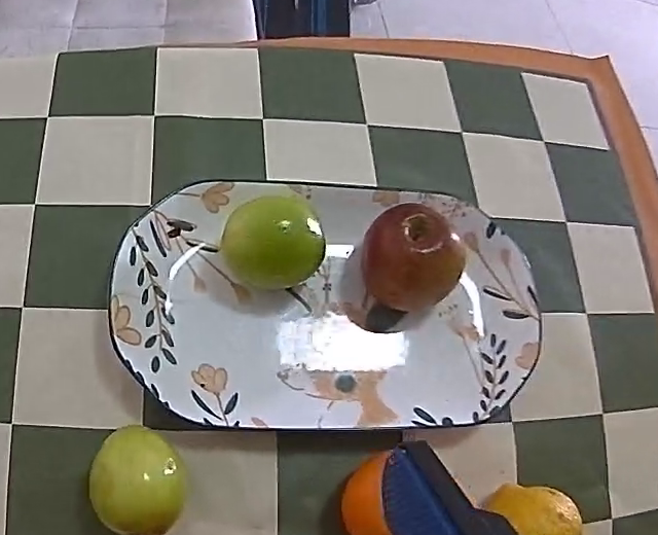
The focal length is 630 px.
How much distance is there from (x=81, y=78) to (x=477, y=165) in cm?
31.6

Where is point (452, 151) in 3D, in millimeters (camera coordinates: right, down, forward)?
(100, -89, 488)

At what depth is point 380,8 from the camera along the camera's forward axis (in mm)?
1604

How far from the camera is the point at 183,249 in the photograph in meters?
0.39

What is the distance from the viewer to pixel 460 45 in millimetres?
548

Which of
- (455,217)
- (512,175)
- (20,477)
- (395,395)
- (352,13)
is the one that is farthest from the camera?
(352,13)

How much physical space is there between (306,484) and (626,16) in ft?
6.90

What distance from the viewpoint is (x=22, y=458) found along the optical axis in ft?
1.08

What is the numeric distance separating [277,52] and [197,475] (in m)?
0.33

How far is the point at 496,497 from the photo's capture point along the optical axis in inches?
14.36

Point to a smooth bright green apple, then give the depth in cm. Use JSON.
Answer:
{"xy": [272, 242], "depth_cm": 36.2}

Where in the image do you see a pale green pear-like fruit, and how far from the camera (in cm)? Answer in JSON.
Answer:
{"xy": [137, 480], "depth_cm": 29.9}

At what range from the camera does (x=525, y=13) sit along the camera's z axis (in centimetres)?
174.1

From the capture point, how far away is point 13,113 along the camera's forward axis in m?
0.42

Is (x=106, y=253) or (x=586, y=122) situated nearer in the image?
(x=106, y=253)

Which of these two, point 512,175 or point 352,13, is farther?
point 352,13

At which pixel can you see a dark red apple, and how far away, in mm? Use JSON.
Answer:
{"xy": [414, 259], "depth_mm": 370}

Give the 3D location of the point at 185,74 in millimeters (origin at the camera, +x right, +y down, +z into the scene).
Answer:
(-107, -150, 465)

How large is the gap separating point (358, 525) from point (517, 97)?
38.3 cm

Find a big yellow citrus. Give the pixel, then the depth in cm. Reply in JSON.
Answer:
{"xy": [543, 520], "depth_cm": 33.1}

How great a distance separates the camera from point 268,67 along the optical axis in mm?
484
